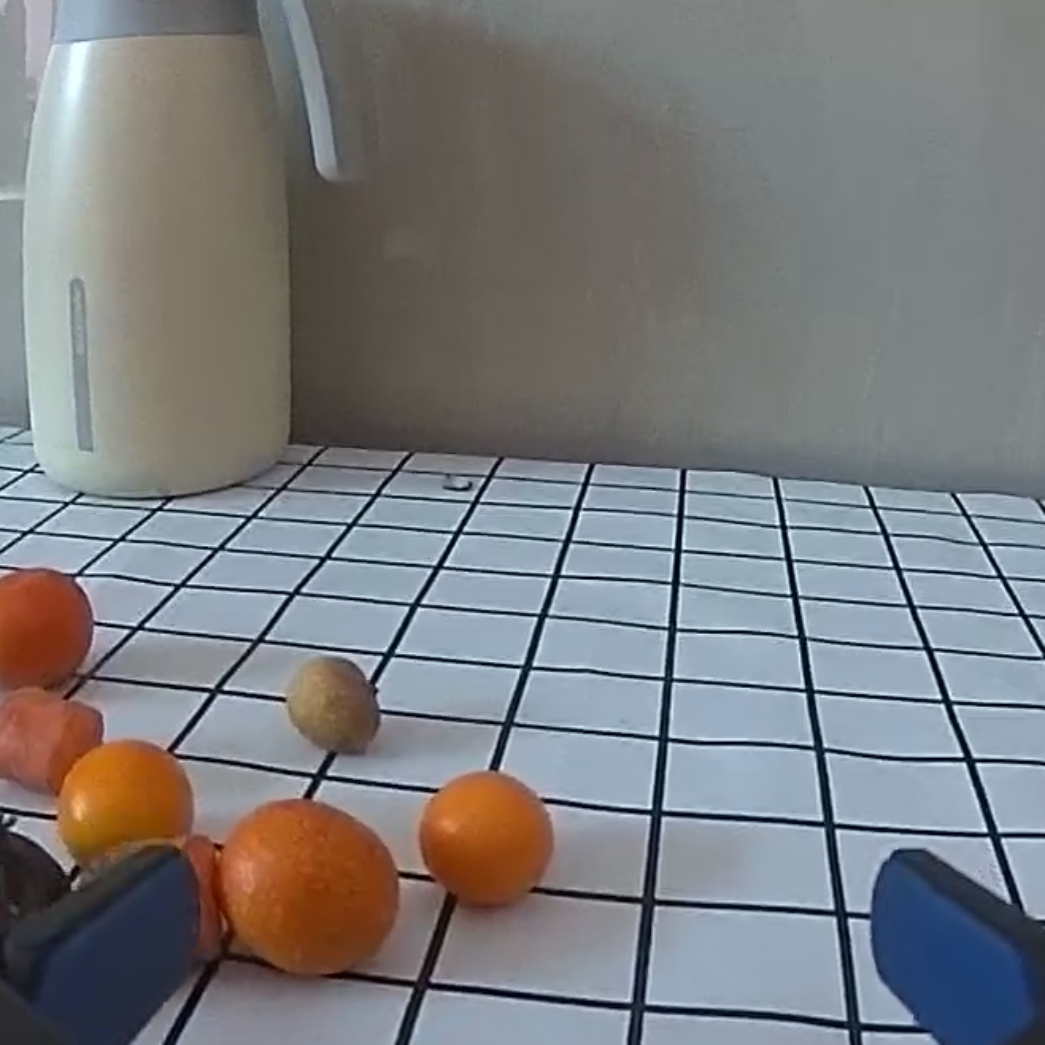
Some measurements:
1. If a robot asked for the item further left, in the camera's view, chose wrongly, which did it take, the small orange fruit at <486, 832> or the jug?
The small orange fruit
2. When the wrist drifts right in the image from above the small orange fruit at <486, 832>, is it going toward or away from the jug?
Away from
3. If the only one of the small orange fruit at <486, 832> and the jug left unmoved is the one nearest the lens, is the jug left unmoved?
No
